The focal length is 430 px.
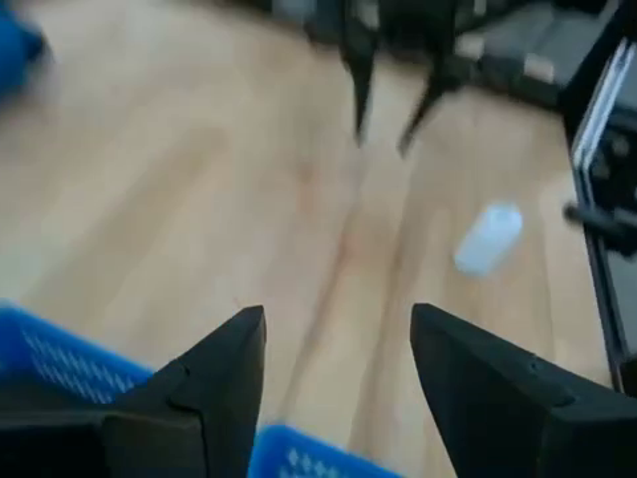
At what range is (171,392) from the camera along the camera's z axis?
0.06 metres

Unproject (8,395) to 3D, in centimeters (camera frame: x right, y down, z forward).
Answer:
(-15.8, 7.9, 20.9)

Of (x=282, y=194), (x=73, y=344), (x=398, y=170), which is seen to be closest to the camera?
(x=73, y=344)

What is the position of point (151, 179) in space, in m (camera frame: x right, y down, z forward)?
(-0.145, -0.051, 0.368)

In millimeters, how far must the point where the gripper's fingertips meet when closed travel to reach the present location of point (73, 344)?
166

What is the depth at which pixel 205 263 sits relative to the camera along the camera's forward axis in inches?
12.79

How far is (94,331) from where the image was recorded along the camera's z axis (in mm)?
271

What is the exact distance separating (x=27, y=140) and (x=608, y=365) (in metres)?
0.53

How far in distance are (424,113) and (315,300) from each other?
18.3 cm

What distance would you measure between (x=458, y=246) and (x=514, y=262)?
0.06 metres

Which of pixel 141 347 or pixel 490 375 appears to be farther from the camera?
pixel 141 347

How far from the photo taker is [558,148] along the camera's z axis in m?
0.57

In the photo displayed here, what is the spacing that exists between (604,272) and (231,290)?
0.36 metres

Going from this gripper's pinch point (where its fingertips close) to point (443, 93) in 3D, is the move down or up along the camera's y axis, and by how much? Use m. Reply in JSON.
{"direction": "up", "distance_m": 0.139}

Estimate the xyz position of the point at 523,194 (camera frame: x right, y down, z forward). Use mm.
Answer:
(225, -49, 483)

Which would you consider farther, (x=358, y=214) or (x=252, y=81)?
(x=252, y=81)

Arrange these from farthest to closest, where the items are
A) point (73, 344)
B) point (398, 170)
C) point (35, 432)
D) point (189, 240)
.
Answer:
point (398, 170), point (189, 240), point (73, 344), point (35, 432)

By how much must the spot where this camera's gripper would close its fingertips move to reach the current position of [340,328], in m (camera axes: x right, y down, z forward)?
(0.011, 0.046, 0.207)

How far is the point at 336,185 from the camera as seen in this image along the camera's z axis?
0.42 metres

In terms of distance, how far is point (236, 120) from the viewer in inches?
17.71

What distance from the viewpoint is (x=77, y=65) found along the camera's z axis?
45.0cm

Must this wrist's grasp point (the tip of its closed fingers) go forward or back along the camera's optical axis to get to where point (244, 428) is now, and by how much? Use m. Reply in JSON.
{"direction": "back", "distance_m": 0.028}

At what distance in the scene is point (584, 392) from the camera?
0.06 m

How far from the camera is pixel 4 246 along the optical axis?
0.963 ft

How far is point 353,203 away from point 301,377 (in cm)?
18.1

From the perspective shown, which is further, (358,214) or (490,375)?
(358,214)

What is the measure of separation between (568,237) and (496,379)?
0.45 metres
